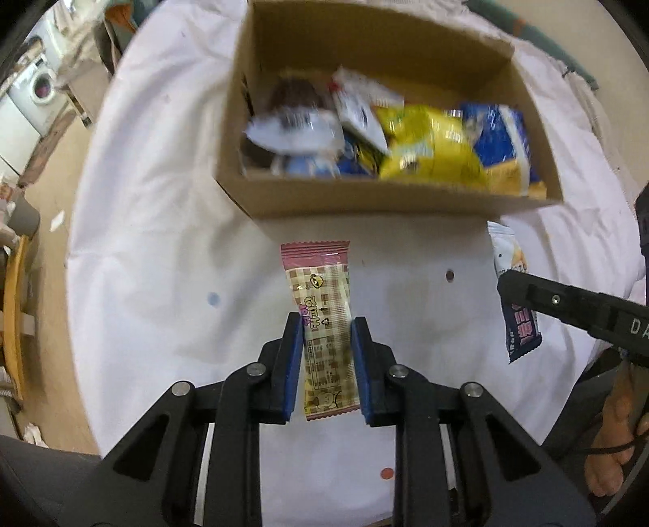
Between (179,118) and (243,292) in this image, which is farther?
(179,118)

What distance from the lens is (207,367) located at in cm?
16.1

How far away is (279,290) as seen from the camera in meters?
0.19

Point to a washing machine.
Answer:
[38,91]

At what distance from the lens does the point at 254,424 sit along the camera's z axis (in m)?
0.06

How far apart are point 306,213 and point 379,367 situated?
0.483 ft

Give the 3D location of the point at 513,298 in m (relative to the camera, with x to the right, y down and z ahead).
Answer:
(0.106, 0.022, 0.111)

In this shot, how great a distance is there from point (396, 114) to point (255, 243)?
0.16 metres

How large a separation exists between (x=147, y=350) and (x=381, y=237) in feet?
0.72

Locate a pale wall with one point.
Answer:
(609, 69)

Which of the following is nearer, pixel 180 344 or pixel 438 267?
pixel 180 344

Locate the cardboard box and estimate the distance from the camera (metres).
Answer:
(365, 203), 0.177 metres

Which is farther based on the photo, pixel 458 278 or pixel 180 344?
pixel 458 278

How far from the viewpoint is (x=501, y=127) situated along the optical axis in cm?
16.5

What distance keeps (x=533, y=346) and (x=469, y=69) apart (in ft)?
0.97

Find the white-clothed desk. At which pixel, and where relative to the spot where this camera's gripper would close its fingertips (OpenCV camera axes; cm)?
(162,264), offset (-13.9, -3.1, 4.9)

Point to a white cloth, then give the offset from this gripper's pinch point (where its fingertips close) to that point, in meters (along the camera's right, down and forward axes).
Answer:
[153,227], offset (-0.158, -0.065, 0.059)

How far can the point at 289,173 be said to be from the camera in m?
0.16

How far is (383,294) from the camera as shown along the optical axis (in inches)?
7.56

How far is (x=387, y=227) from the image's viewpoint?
8.25 inches

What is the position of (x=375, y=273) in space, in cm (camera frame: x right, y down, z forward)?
(3.9, 1.1, 19.6)

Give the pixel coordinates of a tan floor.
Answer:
(52, 195)

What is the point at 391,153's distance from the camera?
6.32 inches
